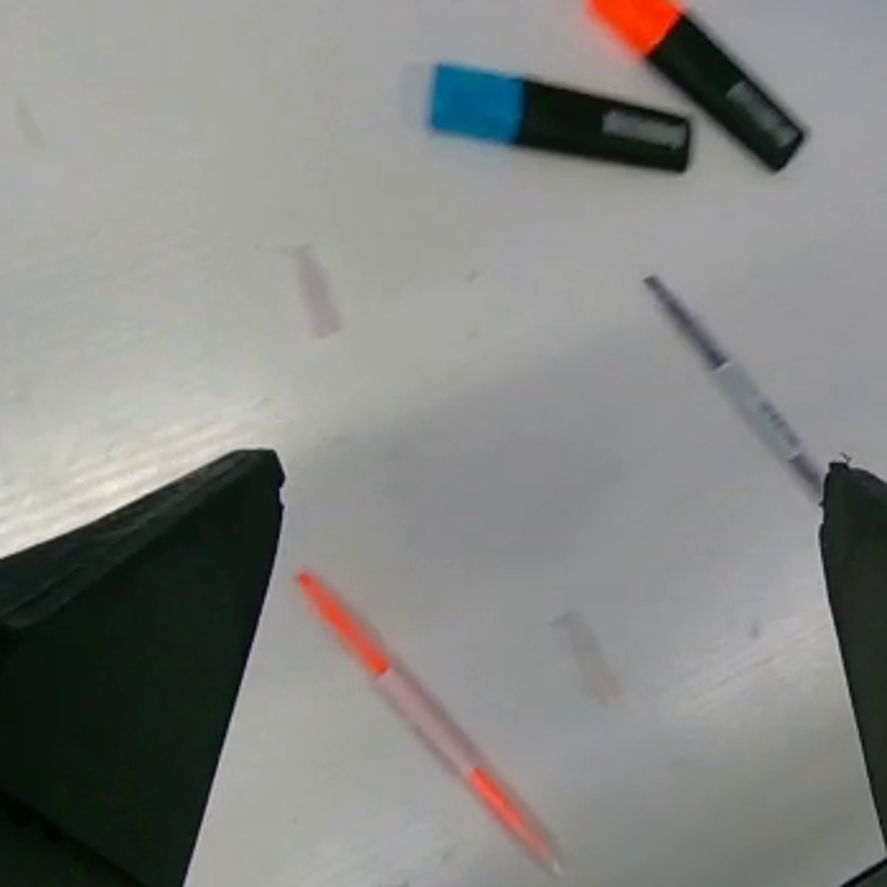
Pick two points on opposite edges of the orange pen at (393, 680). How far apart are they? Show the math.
True size ≈ 14.3 cm
Opposite edges: (301, 573), (554, 865)
Size in the image = √((554 − 301)² + (865 − 573)²) = 386 px
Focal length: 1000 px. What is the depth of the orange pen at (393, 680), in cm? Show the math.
Distance = focal length × true size / size in the image = 1000 × 14.3 / 386 = 37.0 cm
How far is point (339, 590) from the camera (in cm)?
35.5
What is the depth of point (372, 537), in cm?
36.0
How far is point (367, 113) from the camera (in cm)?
37.4
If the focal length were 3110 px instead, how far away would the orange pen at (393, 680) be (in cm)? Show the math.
Distance = focal length × true size / size in the image = 3110 × 14.3 / 386 = 115.2 cm
